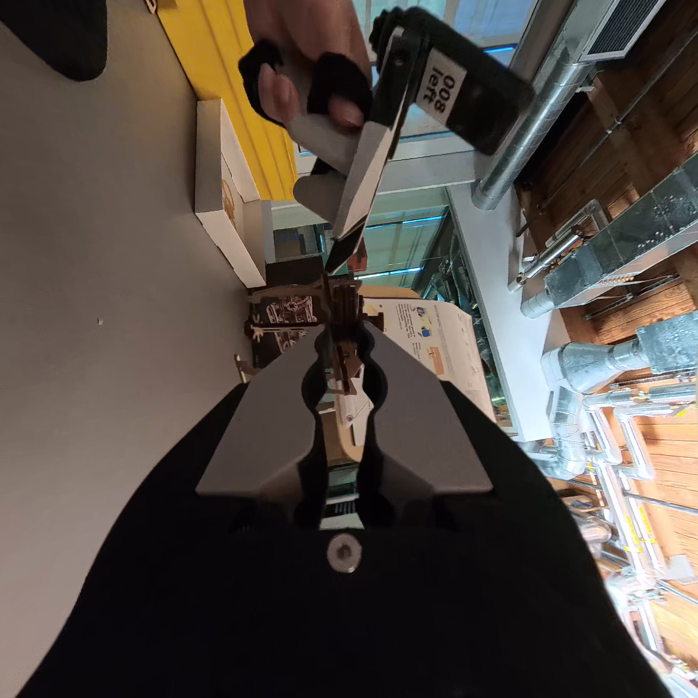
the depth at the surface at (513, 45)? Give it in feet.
roughly 8.3 feet

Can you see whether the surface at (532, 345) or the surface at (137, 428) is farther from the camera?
the surface at (532, 345)

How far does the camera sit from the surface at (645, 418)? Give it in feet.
roughly 8.5 feet

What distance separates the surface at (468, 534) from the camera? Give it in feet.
roughly 0.2 feet

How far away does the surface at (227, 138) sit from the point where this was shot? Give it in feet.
roughly 1.4 feet

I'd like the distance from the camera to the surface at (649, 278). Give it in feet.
roughly 7.9 feet

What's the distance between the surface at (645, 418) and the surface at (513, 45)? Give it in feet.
roughly 11.4 feet

